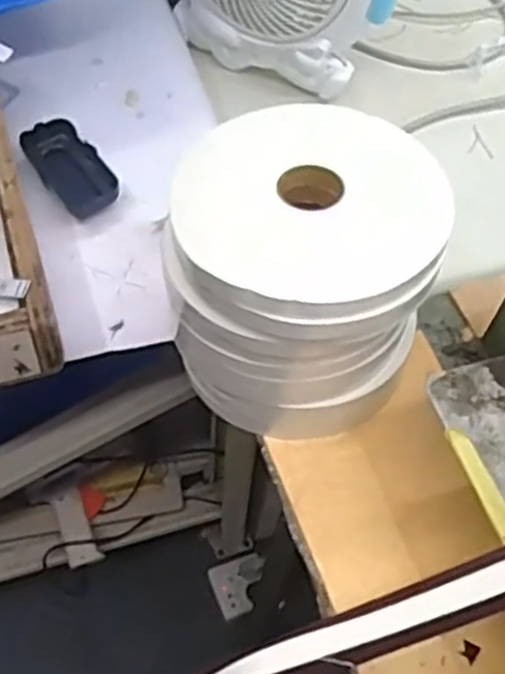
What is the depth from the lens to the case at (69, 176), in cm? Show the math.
Edge pixels: (36, 123), (103, 211)
Real size parallel to the image plane ≈ 9.7 cm
Size in pixels = √((103 − 36)² + (211 − 123)²) = 111 px
Focal length ≈ 780 px
Depth = focal length × real size / size in pixels = 780 × 9.7 / 111 = 68.2 cm
